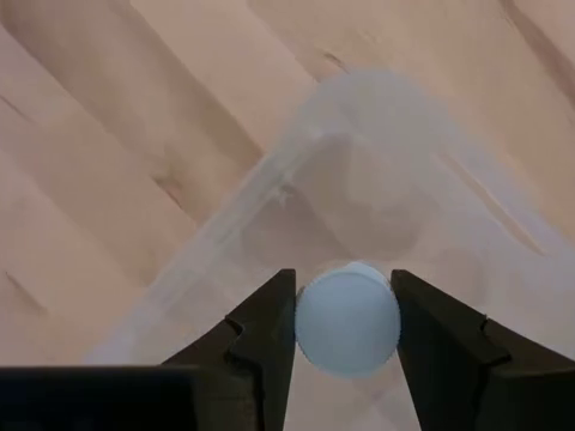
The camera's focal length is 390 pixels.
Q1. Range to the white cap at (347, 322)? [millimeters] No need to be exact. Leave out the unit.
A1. 95

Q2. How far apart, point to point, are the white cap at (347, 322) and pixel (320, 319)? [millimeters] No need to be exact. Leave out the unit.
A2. 7

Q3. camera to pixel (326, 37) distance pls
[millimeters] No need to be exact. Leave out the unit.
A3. 186

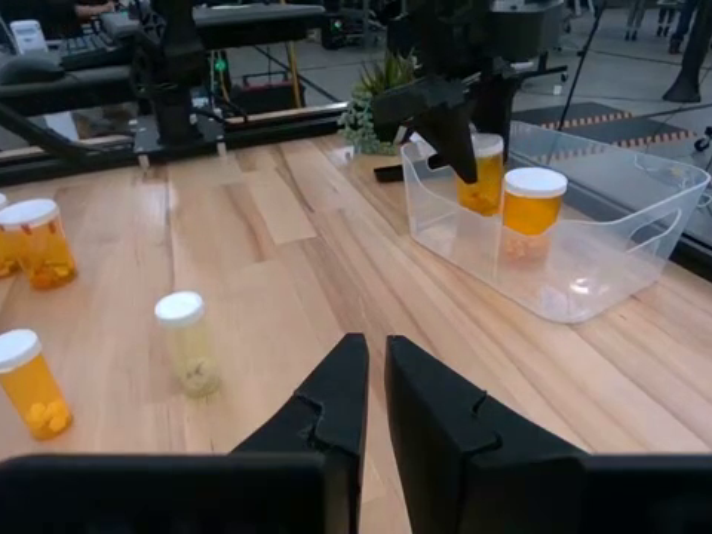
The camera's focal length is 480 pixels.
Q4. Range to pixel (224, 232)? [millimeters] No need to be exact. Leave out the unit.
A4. 484

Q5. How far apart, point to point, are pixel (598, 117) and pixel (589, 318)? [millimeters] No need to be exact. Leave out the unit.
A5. 3813

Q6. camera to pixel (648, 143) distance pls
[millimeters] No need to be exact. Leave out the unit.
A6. 3172

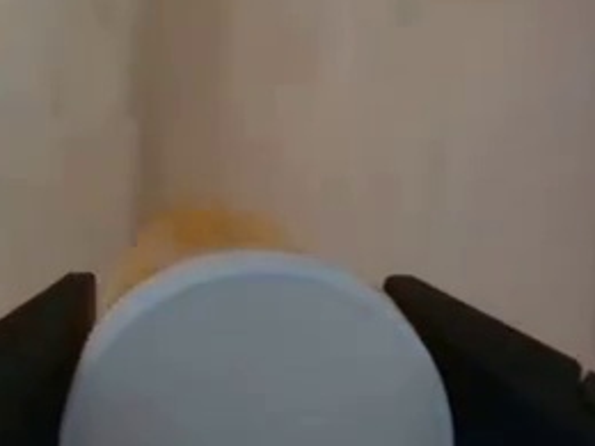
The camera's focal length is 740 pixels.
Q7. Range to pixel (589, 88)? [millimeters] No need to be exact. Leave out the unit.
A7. 212

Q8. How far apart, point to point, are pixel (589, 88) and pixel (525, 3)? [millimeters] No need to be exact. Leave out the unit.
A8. 29

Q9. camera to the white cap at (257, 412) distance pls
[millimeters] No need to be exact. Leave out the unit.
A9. 74

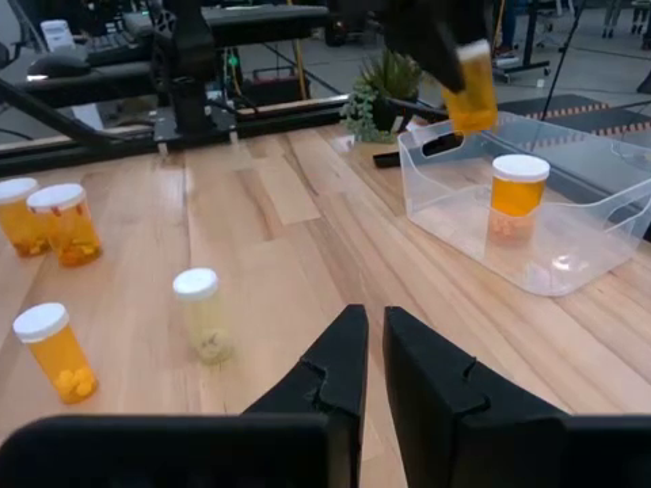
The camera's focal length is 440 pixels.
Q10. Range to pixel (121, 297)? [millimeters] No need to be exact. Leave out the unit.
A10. 374

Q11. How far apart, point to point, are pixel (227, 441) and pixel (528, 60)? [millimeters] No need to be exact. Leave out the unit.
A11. 5276

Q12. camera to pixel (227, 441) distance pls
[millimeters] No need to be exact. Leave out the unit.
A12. 35

